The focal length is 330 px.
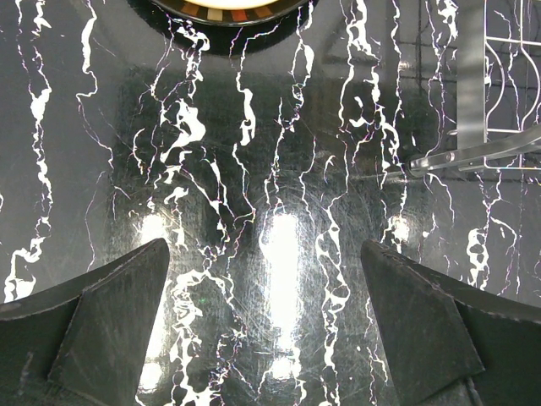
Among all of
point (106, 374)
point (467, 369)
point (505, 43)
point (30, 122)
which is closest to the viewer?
point (467, 369)

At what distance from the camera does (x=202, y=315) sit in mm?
301

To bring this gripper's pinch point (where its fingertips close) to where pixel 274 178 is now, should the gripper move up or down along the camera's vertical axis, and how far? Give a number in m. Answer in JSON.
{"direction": "up", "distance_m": 0.046}

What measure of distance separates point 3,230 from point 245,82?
24.4cm

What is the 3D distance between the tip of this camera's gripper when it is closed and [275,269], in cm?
16.7

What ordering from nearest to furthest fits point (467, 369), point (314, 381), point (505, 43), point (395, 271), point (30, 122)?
1. point (467, 369)
2. point (395, 271)
3. point (30, 122)
4. point (314, 381)
5. point (505, 43)

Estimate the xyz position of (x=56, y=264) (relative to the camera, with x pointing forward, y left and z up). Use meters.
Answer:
(0.281, 0.185, -0.050)

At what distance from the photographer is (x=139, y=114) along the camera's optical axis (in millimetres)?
291

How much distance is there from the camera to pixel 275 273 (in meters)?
0.31

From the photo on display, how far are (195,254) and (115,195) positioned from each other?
87mm

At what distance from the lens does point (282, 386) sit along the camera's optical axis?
313mm

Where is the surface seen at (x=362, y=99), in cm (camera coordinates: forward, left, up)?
(32.3, -8.9, 10.5)

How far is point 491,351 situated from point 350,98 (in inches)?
11.44

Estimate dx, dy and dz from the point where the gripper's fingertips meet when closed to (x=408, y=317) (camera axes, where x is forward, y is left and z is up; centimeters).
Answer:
(-4.5, -4.6, -1.6)

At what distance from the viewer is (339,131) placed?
320mm

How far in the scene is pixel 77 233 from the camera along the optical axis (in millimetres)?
283

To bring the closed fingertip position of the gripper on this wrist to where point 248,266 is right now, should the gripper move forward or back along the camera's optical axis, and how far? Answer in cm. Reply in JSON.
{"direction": "forward", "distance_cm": 15.8}

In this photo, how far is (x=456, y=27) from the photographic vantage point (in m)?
0.34

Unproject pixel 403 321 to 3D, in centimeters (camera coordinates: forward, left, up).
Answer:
(10.8, -4.3, -3.8)

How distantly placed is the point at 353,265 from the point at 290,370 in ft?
0.39

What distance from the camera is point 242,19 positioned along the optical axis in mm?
278

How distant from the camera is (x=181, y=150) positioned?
0.30m

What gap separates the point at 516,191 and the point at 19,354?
1.404ft

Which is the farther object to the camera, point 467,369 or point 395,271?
point 395,271

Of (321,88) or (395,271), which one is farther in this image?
(321,88)

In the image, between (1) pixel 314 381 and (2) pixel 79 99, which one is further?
(1) pixel 314 381

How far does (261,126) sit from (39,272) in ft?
0.76
